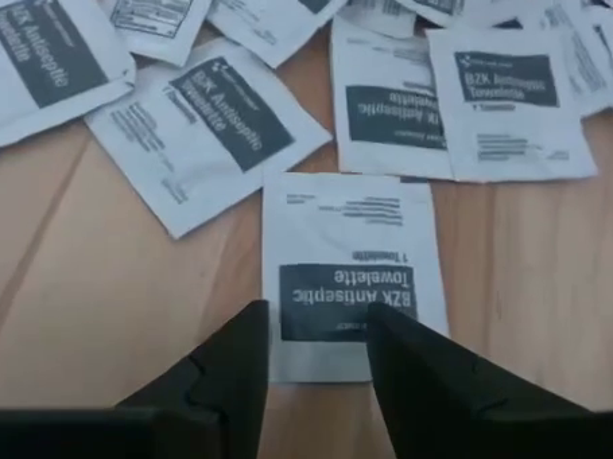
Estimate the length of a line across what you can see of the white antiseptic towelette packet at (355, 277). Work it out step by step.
Physical size ≈ 5.9 cm
Endpoints: (355, 175), (355, 381)
Apparent size = 381 - 175 = 206 px
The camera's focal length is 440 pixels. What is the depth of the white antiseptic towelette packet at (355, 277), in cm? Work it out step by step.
Distance from the camera = focal length × physical size / apparent size = 440 × 5.9 / 206 = 12.6 cm
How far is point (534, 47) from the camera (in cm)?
15.8
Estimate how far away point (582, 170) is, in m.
0.147
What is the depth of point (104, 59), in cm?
12.6
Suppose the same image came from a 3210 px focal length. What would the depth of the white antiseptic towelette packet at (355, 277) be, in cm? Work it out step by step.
Distance from the camera = focal length × physical size / apparent size = 3210 × 5.9 / 206 = 91.9 cm
